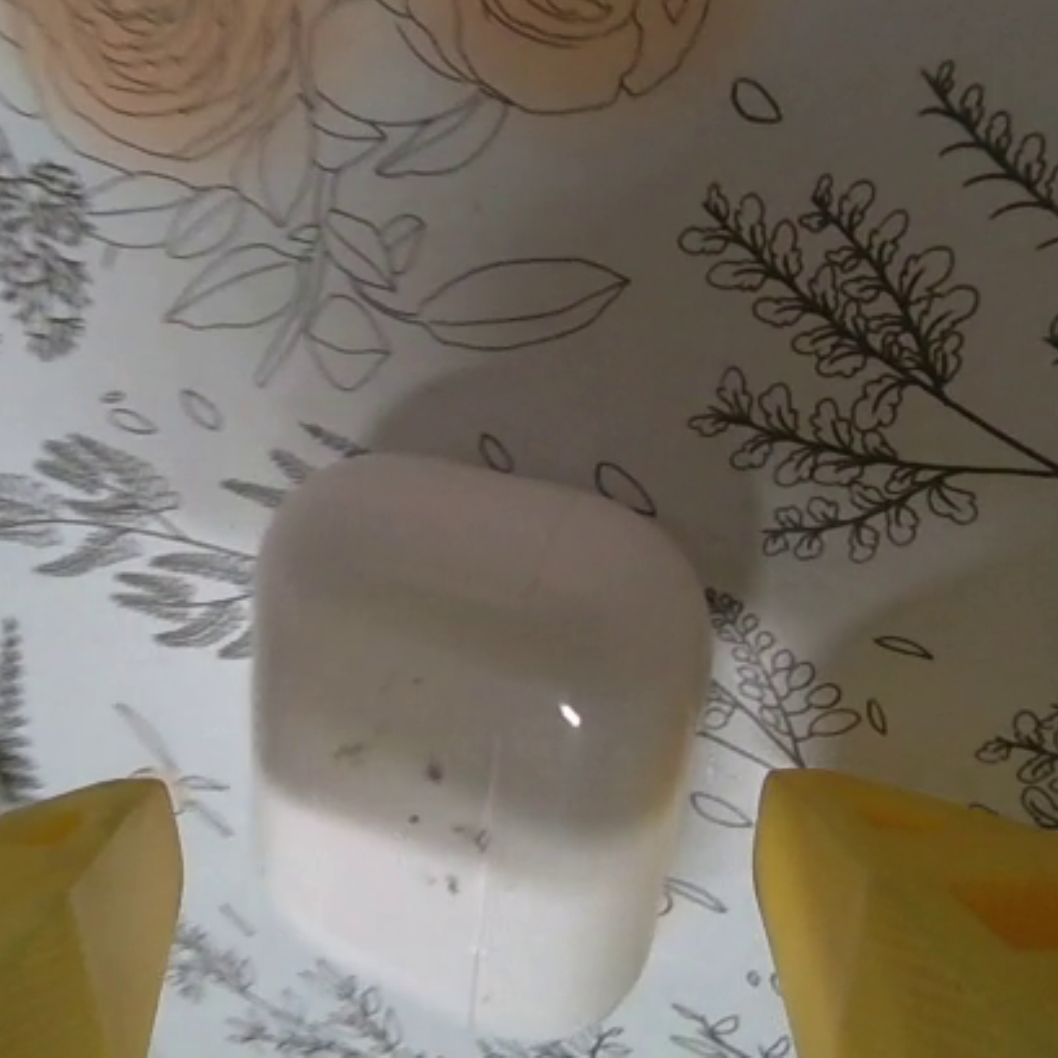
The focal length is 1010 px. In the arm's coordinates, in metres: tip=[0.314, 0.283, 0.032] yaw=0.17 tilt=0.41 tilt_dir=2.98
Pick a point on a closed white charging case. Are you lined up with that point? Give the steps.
Closed white charging case: at (474, 673)
Going straight down, the gripper lands at: (467, 821)
Error right in the image ≈ 0.002 m
Error up in the image ≈ 0.017 m
Image right, in the arm's axes = (cos(yaw), sin(yaw)) = (cos(0.17), sin(0.17)) = (0.986, 0.169)
Image up, in the arm's axes = (-sin(yaw), cos(yaw)) = (-0.169, 0.986)
Move = error right · image right + error up · image up = 0.002 · (0.986, 0.169) + 0.017 · (-0.169, 0.986) = (-0.001, 0.017) m
Target = tip + move = (0.314, 0.283) + (-0.001, 0.017) = (0.313, 0.300) m
Distance to move = √((-0.001)² + 0.017²) = 0.017 m
Lined up (within 0.02 m)? 0.017 < 0.02, so yes
